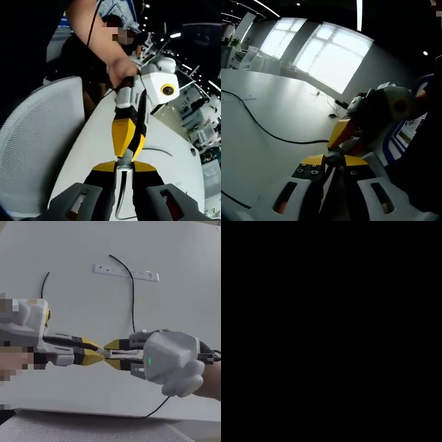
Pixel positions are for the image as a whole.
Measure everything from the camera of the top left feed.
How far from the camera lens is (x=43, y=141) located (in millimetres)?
221

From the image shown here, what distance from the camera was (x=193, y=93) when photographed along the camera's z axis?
3386mm

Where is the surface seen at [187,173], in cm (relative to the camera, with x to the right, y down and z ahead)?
(53.4, 45.1, 41.4)

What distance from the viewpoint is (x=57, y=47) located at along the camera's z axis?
91.6cm

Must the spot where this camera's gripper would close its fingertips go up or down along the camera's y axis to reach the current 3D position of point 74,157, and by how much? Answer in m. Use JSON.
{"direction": "down", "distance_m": 0.078}

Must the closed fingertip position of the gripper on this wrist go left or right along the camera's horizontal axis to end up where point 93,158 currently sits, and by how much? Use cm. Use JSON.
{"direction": "left", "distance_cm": 7.7}

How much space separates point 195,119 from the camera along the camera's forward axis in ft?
7.679

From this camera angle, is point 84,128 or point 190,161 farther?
point 190,161

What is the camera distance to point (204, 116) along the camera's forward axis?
2.056m

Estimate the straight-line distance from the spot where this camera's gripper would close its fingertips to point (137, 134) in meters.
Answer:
0.041

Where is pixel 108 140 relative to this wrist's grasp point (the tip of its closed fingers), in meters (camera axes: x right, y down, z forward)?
(-0.025, 0.049, 0.247)

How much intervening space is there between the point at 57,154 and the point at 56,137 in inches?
2.22

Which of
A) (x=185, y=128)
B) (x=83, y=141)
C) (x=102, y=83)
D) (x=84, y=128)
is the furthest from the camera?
(x=185, y=128)

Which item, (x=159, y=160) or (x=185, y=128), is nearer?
(x=159, y=160)

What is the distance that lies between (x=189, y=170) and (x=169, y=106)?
329.3 cm

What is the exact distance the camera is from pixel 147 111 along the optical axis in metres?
0.165

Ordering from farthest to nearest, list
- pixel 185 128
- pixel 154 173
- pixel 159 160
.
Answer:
pixel 185 128
pixel 159 160
pixel 154 173

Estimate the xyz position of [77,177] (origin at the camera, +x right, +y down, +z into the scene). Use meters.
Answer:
(-0.105, 0.195, 0.225)

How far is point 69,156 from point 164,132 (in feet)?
1.994

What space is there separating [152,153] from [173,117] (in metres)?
3.033

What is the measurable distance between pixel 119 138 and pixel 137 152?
38mm

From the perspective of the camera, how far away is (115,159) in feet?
1.058

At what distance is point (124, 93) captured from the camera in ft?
0.456

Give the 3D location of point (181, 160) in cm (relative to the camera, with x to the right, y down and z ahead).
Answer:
(48.4, 34.9, 47.9)

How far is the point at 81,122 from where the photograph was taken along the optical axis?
15.11 inches

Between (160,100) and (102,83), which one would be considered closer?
(160,100)

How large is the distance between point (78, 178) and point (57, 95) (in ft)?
0.810
